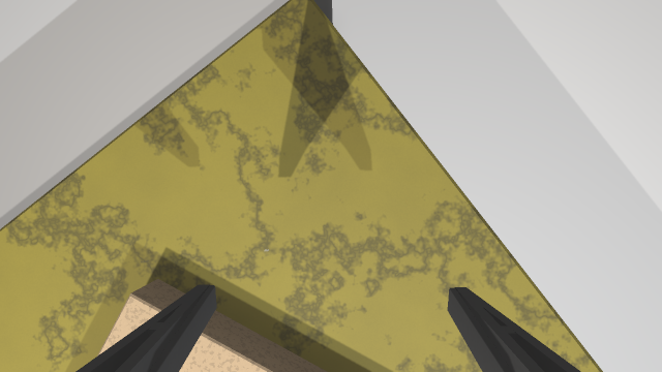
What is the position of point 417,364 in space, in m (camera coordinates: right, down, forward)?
(0.043, 0.089, 0.171)

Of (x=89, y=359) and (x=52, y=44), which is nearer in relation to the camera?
(x=89, y=359)

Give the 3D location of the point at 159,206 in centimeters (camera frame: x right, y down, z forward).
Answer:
(-8.7, 1.0, 17.3)

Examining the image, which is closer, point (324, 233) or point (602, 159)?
point (324, 233)

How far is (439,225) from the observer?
17.0cm

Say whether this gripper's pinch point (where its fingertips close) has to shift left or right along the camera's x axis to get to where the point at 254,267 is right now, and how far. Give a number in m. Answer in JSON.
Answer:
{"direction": "left", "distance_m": 0.039}

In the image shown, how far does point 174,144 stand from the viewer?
0.565 ft

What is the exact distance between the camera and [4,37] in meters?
0.925

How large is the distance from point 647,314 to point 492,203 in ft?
1.633

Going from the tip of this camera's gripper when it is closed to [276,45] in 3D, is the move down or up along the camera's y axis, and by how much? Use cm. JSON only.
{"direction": "up", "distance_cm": 10.7}

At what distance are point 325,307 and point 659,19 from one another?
1224mm

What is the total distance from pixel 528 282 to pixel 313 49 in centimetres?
15.8

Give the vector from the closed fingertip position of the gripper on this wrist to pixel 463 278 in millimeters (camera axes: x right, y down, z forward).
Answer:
(66, 10, 58)

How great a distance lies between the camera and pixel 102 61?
920mm

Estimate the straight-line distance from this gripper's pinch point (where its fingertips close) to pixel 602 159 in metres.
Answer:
1.063

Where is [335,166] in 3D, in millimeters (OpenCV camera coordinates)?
(2, -10, 171)

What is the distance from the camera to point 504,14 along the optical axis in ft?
2.938

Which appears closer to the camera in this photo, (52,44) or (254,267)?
(254,267)

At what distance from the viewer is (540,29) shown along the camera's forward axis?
0.894 meters

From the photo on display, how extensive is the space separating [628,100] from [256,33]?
109.8 cm

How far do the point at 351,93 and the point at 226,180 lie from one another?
0.252 feet

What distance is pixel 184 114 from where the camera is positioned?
0.172 meters

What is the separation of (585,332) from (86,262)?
3.714 feet

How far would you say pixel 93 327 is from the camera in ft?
0.571

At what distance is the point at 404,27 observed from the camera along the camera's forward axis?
0.901 metres
